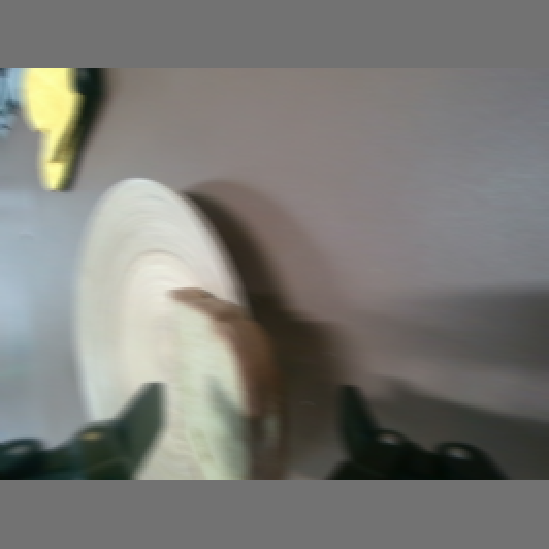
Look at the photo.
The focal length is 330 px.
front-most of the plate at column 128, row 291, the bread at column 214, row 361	The bread
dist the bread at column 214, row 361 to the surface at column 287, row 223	10 cm
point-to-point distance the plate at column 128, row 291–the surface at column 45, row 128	33 cm
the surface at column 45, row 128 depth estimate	48 cm
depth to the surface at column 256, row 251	24 cm
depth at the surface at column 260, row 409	14 cm
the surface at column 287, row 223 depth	22 cm
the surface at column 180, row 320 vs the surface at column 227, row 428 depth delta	6 cm
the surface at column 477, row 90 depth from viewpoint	14 cm
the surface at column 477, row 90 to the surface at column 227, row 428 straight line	19 cm
